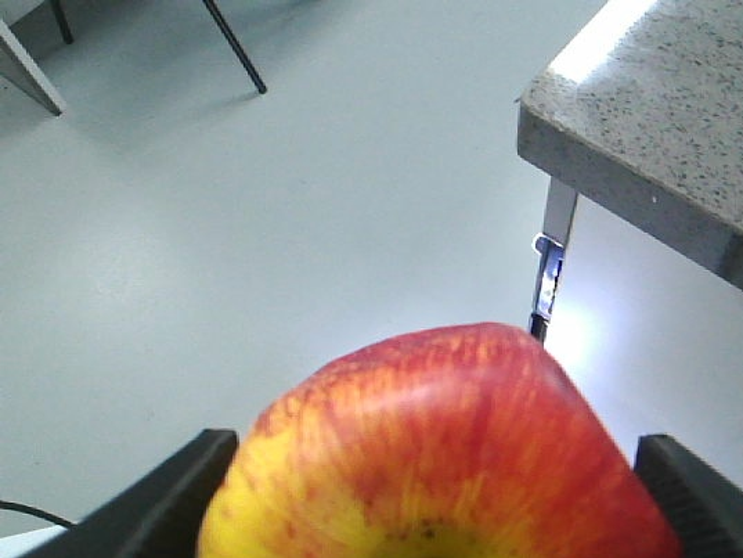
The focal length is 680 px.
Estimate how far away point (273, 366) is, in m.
1.22
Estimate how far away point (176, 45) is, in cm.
156.0
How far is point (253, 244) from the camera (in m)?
1.33
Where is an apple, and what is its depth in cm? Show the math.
Pixel: (432, 504)
Opposite edges: (217, 494), (646, 494)
Apparent span = 646 - 217 = 429 px
True span: about 5.7 cm
Distance from the camera = focal length * true span / apparent span = 680 * 5.7 / 429 = 9.0 cm
